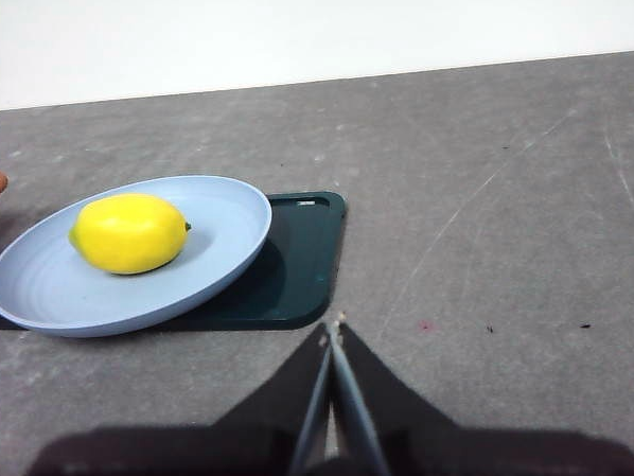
Is it the case that the spot at pixel (321, 173) lies farther from the camera than the spot at pixel (405, 295)? Answer yes or no.
yes

Is it the case that the flat black tray near (293, 270) lies farther from the camera than the spot at pixel (383, 394)? Answer yes or no.
yes

Is it the case that the spot at pixel (37, 137) lies farther from the camera than the light blue plate near (48, 291)? Answer yes or no.
yes

Is it the case that the spot at pixel (471, 359) lies farther from the camera than the spot at pixel (165, 351)? Answer yes or no.
no

I want to know how far the spot at pixel (586, 285) is from the camera.
It's 29.5 centimetres away.

